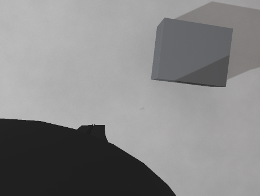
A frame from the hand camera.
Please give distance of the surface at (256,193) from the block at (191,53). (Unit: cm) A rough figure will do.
The distance is about 16 cm.
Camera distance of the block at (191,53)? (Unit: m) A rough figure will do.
About 0.18 m.
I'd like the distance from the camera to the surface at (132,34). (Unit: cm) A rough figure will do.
About 20 cm from the camera.
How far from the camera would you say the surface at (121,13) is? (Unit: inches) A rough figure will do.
Looks like 8 in.
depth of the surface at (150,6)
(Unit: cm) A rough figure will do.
Depth: 20 cm.
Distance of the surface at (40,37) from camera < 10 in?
yep
